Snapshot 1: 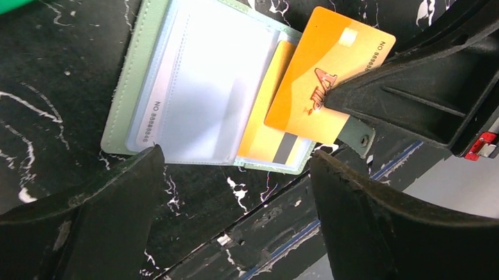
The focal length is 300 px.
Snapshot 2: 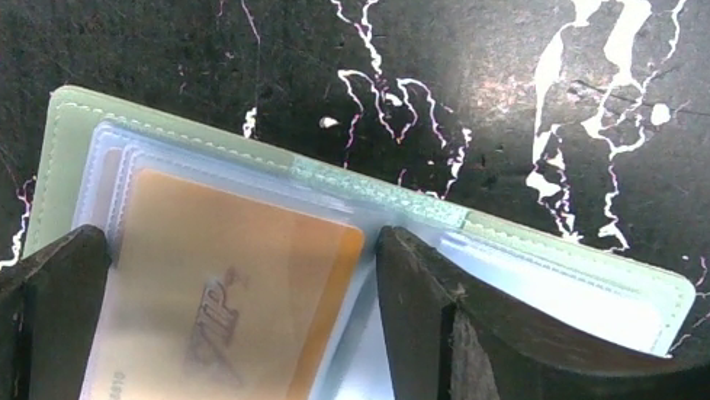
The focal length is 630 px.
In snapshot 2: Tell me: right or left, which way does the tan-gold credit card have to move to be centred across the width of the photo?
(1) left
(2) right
2
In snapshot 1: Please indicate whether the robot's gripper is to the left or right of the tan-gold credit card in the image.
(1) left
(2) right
1
